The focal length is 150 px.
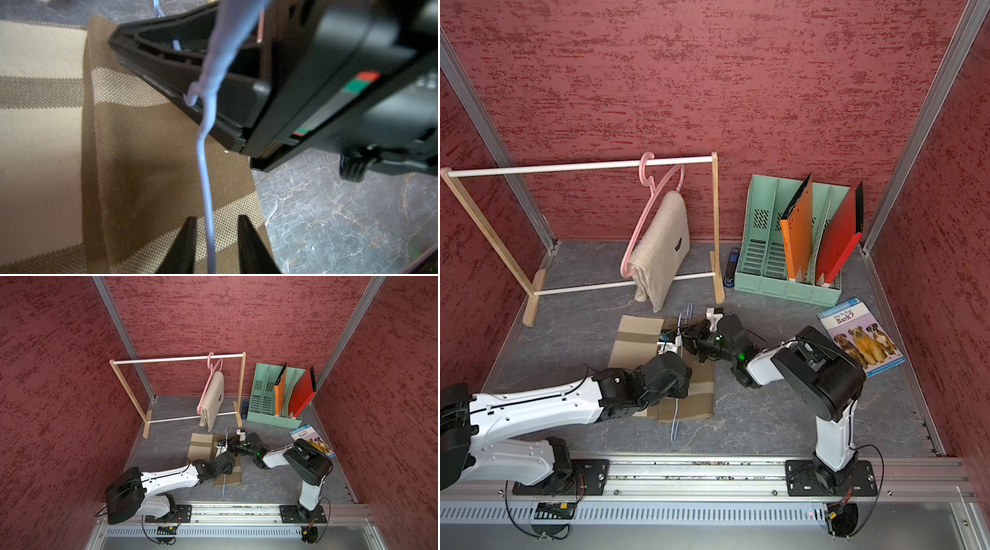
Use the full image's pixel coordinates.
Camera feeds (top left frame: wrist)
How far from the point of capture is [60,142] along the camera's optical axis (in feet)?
0.460

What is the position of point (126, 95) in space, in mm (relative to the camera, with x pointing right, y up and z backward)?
(-88, 36, -149)

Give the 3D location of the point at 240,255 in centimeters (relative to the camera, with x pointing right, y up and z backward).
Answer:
(1.3, -6.6, -9.0)

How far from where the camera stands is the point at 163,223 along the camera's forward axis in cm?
13.9

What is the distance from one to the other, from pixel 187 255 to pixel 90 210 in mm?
120

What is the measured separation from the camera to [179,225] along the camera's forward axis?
0.143 m

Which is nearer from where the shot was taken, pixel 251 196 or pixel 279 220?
pixel 251 196

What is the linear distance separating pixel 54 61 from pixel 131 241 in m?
0.179

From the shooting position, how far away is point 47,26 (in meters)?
0.164

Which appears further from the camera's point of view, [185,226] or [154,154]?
[154,154]

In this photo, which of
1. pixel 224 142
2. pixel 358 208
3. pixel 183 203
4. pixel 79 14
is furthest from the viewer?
pixel 358 208

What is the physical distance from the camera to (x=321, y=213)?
0.216 metres

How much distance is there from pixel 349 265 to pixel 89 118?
14.34 inches

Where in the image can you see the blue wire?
(205,184)

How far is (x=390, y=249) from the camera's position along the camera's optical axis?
0.240 meters

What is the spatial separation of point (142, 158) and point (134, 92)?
0.201 ft

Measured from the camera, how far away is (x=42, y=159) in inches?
5.25

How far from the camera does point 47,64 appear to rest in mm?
150
